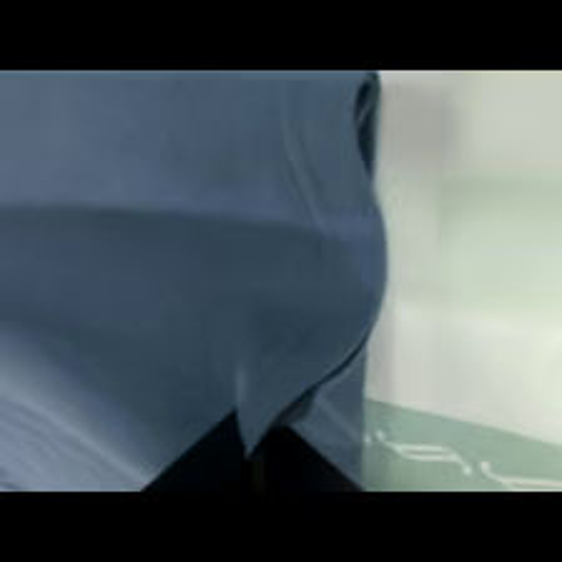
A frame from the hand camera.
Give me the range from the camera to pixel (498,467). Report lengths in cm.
~19.8cm
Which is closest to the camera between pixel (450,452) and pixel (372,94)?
pixel (372,94)
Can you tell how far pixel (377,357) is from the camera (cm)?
~19.9cm
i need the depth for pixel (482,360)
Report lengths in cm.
~17.7cm
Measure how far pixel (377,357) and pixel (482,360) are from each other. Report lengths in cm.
~3.5cm
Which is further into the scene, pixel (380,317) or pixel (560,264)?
pixel (380,317)
